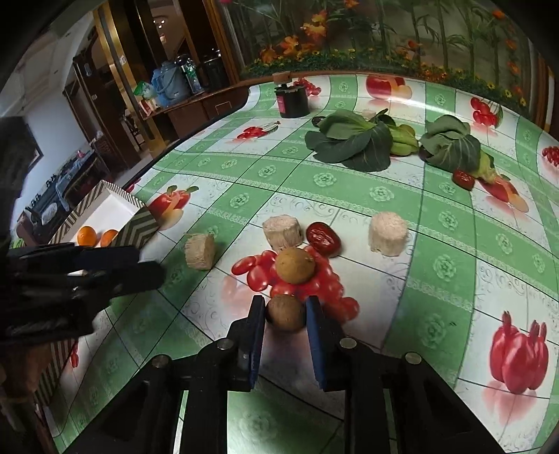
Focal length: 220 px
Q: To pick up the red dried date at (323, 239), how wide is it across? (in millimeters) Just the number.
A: 18
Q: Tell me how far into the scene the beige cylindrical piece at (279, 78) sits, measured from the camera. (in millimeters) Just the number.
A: 290
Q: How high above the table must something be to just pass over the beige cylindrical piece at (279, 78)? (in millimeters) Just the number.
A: 86
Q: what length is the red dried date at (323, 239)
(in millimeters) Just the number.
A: 27
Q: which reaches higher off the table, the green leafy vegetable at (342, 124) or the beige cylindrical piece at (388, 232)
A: green leafy vegetable
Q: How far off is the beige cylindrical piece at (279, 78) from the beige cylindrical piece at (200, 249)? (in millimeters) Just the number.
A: 334
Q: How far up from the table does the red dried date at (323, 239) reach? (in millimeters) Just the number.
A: 19
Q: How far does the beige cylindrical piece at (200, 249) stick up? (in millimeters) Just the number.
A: 24
